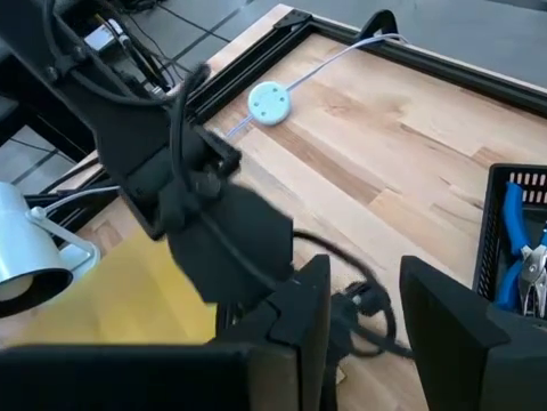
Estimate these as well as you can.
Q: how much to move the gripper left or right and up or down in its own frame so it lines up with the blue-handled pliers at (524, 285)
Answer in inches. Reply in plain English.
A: Aligning the claw with the blue-handled pliers at (524, 285) in the gripper frame takes 6.4 in to the right and 4.9 in down.
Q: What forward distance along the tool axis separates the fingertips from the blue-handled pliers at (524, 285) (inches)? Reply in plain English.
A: Along the tool axis, the blue-handled pliers at (524, 285) sits beyond the tool tip by 7.4 in.
